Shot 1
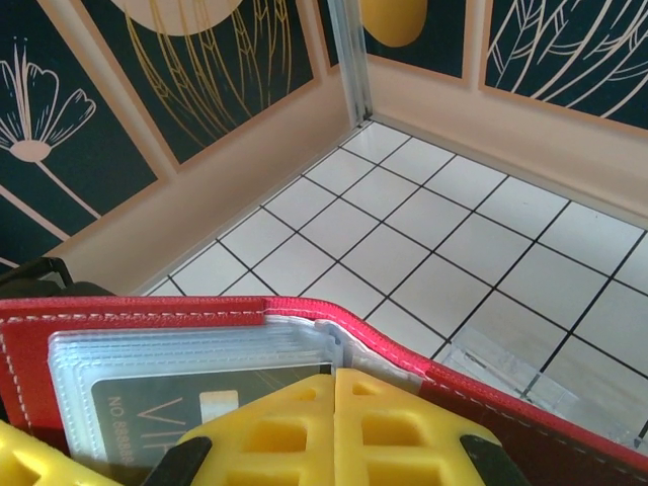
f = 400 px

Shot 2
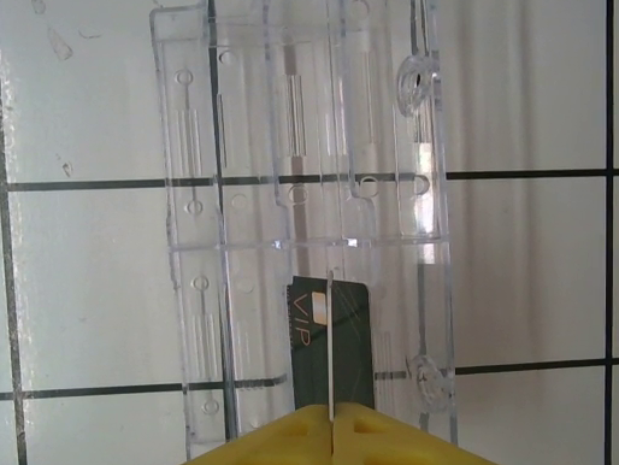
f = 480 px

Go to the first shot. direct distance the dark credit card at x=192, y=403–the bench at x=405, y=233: 54.9 centimeters
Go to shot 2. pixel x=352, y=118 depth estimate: 23.5 centimeters
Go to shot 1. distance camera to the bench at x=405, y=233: 61.7 centimeters
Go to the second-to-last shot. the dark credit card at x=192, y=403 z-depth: 9.4 centimeters
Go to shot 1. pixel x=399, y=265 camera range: 58.2 centimeters
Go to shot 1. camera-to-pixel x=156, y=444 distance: 9.7 centimeters
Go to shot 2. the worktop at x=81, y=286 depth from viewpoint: 22.8 centimeters
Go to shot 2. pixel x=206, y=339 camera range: 23.2 centimeters
